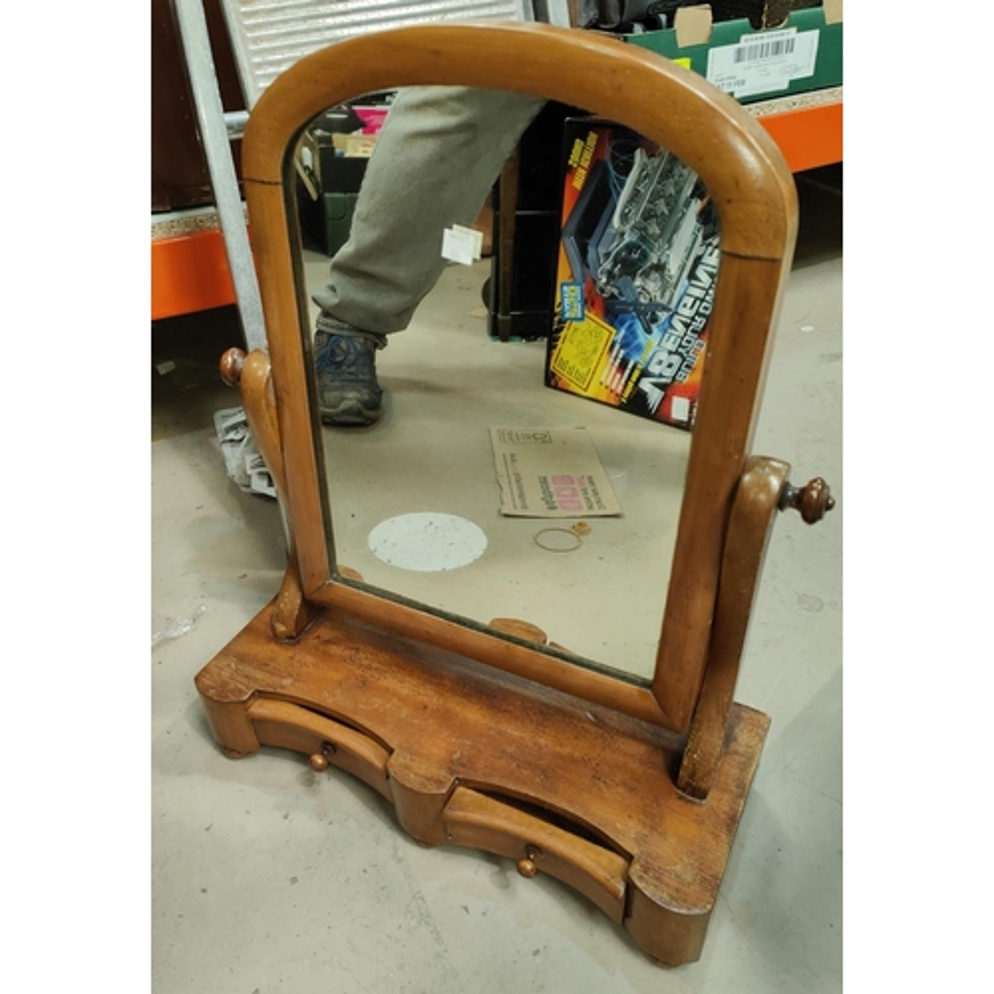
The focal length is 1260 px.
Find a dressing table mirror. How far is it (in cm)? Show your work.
Position in the image: (523, 676)
Edges: (499, 24), (555, 875)
Span in the image = √((555 - 499)² + (875 - 24)²) = 853 px
Real span ≈ 60.5 cm
Distance = focal length · real span / span in the image = 1260 · 60.5 / 853 = 89.4 cm
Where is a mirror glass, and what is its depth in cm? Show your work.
Position in the image: (523, 384)
Edges: (527, 114), (535, 643)
Span in the image = √((535 - 527)² + (643 - 114)²) = 529 px
Real span ≈ 43.1 cm
Distance = focal length · real span / span in the image = 1260 · 43.1 / 529 = 102.7 cm
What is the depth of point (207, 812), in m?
0.965
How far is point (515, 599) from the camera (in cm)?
101.6
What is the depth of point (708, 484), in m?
0.790
